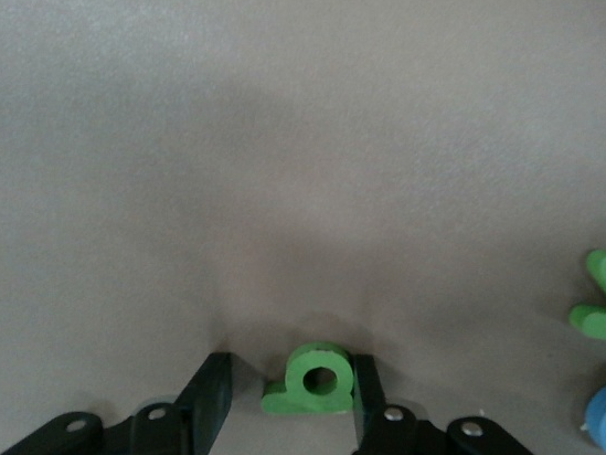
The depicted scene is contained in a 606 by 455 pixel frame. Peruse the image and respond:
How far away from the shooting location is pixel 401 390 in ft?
0.50

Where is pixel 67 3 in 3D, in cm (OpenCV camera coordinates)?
(-7.3, -7.0, 13.5)

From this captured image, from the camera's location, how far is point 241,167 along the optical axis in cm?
14.1

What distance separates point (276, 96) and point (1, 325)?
0.410 feet

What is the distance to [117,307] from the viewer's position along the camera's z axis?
0.15m

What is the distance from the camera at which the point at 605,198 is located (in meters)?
0.14

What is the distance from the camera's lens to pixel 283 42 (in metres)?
0.13

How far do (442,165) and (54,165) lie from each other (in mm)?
127

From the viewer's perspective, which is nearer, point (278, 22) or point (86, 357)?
point (278, 22)

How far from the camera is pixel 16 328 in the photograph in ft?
0.50

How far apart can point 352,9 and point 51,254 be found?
0.13 metres

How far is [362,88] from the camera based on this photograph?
0.14m

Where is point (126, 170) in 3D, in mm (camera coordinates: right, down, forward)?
(-58, -19, 142)

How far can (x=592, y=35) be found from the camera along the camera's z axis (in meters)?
0.13

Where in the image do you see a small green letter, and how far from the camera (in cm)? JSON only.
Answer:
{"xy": [315, 381], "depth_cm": 14.9}

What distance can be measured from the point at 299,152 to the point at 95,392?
0.11 meters
